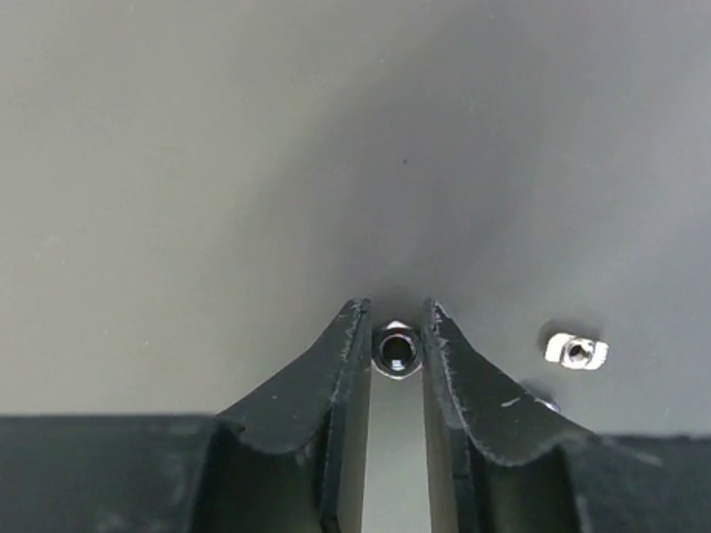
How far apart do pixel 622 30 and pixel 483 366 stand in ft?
0.313

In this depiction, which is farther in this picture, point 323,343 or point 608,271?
point 608,271

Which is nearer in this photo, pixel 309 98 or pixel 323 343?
pixel 323 343

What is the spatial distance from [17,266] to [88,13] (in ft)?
0.208

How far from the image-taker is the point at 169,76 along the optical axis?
0.144m

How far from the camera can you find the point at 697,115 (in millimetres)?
143

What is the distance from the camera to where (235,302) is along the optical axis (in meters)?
0.153

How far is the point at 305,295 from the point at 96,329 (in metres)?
0.052

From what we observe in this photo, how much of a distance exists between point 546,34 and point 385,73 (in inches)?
1.58

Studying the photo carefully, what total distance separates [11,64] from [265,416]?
116mm

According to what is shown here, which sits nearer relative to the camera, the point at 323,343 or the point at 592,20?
the point at 323,343

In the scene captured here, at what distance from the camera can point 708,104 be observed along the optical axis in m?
0.143

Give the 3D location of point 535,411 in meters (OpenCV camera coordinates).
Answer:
(0.024, 0.019, 0.080)

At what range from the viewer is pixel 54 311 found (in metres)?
0.154

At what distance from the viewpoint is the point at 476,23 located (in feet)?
0.462

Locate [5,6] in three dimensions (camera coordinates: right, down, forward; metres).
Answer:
(-0.082, -0.061, 0.142)

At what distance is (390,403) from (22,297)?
0.095 meters

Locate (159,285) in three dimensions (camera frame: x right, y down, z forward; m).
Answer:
(-0.048, 0.004, 0.152)

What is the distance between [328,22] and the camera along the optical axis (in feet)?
0.464

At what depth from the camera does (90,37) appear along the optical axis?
143 mm

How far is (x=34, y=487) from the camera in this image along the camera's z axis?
0.034 metres
